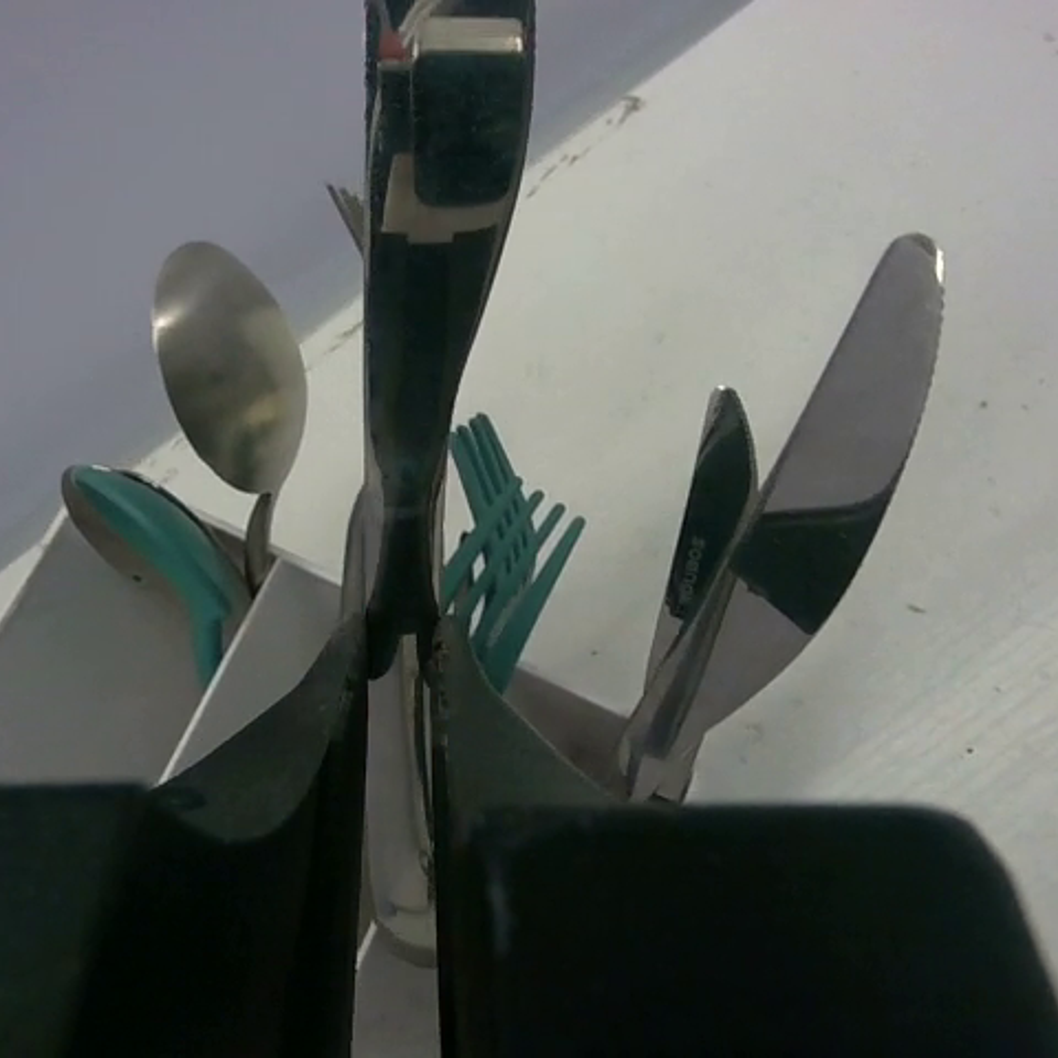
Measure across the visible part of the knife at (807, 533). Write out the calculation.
True span ≈ 2.0 cm
Endpoints: (754, 504), (860, 562)
Span in the image = √((860 − 754)² + (562 − 504)²) = 121 px
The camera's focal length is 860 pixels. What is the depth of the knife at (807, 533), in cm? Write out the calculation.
Depth = focal length × true span ÷ span in the image = 860 × 2.0 ÷ 121 = 14.2 cm
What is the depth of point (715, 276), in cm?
33.0
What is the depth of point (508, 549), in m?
0.164
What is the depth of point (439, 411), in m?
0.124
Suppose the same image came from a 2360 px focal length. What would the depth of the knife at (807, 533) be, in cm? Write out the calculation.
Depth = focal length × true span ÷ span in the image = 2360 × 2.0 ÷ 121 = 39.0 cm
